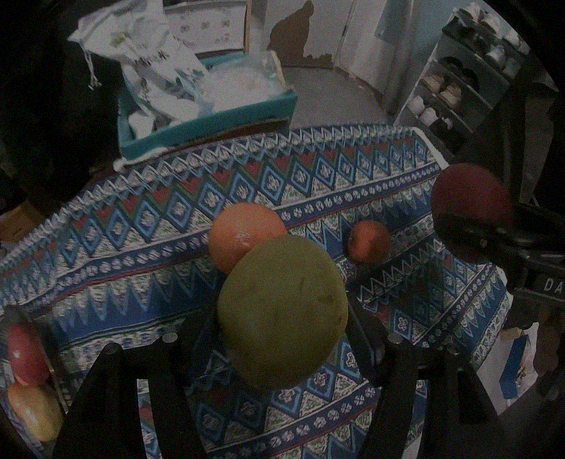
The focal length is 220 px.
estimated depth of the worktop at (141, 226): 191 millimetres
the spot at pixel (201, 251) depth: 201 millimetres
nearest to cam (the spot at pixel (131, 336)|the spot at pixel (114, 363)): the spot at pixel (114, 363)
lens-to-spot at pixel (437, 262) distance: 241 millimetres
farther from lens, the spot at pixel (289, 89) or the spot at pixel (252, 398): the spot at pixel (289, 89)
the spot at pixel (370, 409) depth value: 146 millimetres
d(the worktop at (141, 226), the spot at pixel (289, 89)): 358 millimetres
